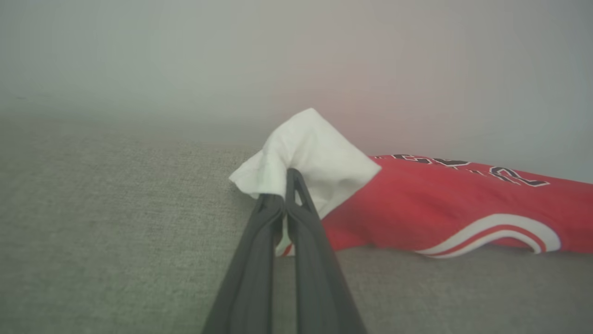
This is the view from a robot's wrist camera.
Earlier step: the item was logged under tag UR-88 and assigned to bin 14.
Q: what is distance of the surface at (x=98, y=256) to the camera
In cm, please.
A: 11.9 centimeters
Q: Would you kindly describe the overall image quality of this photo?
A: Hazy, with low contrast.
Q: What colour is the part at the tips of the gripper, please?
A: White.
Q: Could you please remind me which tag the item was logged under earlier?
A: The item was logged under tag UR-88.
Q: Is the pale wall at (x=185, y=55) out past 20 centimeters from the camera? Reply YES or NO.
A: YES
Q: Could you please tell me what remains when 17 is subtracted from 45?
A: Subtracting 17 from 45 leaves 28.
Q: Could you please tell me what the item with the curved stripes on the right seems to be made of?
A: It seems to be made of soft fabric.
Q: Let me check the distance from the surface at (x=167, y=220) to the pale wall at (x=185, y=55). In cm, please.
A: 24.3 centimeters
